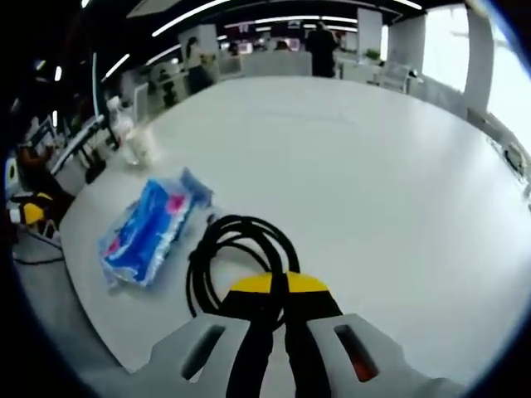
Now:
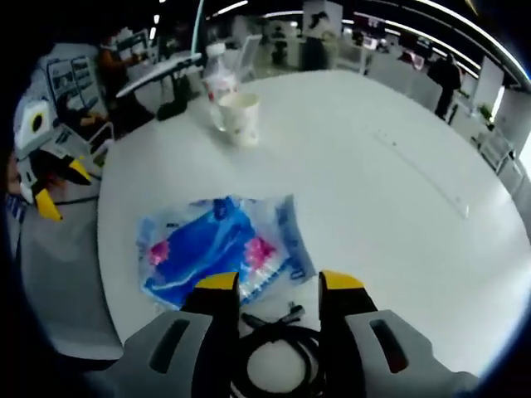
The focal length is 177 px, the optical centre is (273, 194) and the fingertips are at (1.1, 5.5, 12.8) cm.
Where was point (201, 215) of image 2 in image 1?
[134, 210]
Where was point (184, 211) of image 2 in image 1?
[123, 216]
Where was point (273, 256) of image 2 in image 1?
[184, 201]
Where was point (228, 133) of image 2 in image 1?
[140, 161]
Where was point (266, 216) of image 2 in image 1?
[174, 184]
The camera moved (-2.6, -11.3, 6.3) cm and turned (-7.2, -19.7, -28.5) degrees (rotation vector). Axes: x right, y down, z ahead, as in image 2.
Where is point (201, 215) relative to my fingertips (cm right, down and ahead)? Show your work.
Match in image 1: (134, 210)
Lens distortion: too large to triangulate
Depth: about 19.9 cm
Right of the camera: about -8.7 cm
Down from the camera: about 2.6 cm
Offset = (right, down, depth) - fingertips = (-8.7, 2.6, 19.9) - (1.1, 5.5, 12.8) = (-9.8, -2.9, 7.1) cm
Would closing now pinch that exact spot? no
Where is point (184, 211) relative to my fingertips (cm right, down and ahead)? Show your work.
Match in image 1: (123, 216)
Lens distortion: too large to triangulate
Depth: about 20.3 cm
Right of the camera: about -11.3 cm
Down from the camera: about 2.2 cm
Offset = (right, down, depth) - fingertips = (-11.3, 2.2, 20.3) - (1.1, 5.5, 12.8) = (-12.4, -3.3, 7.5) cm
Would closing now pinch that exact spot? no
